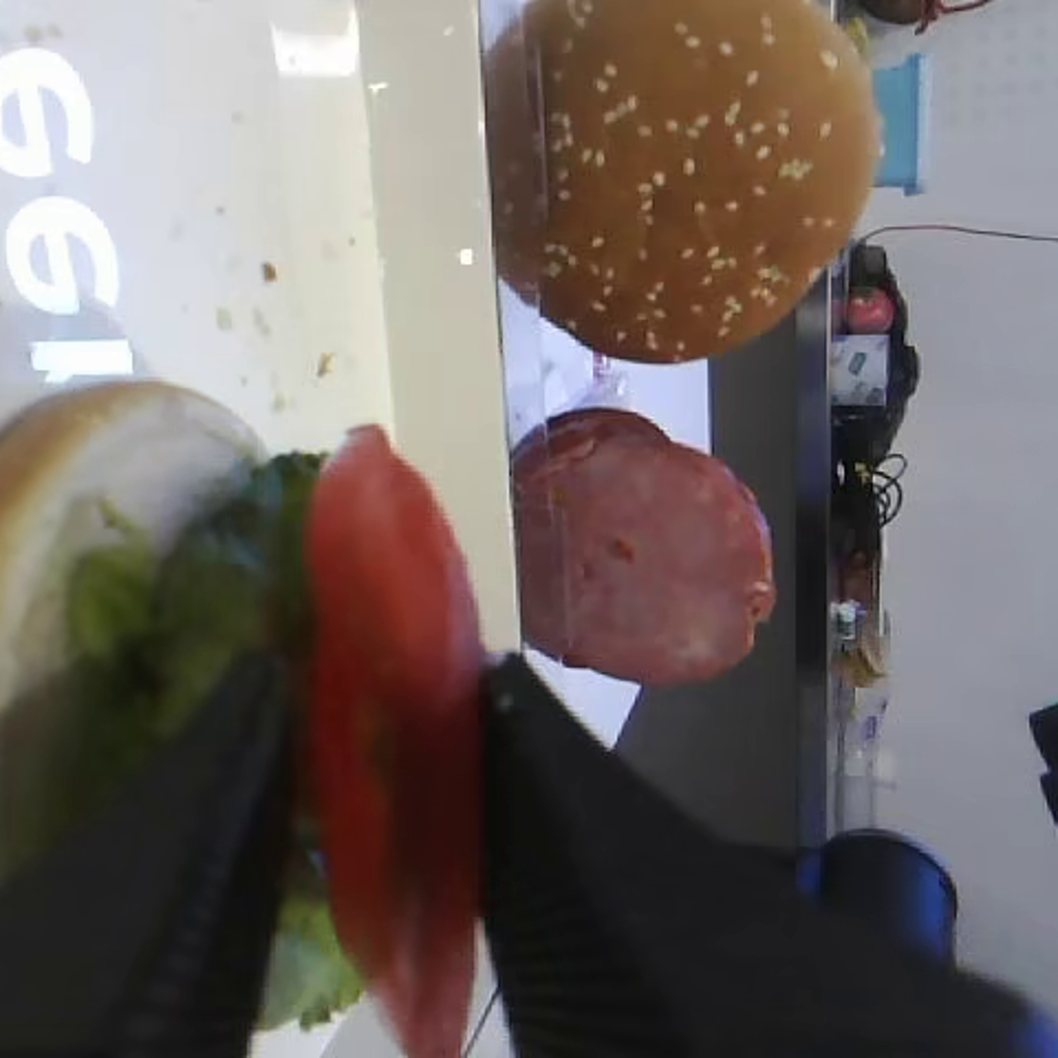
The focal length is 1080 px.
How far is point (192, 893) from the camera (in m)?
0.072
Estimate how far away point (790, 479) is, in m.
1.383
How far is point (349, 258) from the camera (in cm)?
22.5
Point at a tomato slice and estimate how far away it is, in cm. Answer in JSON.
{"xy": [400, 655], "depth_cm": 10.5}
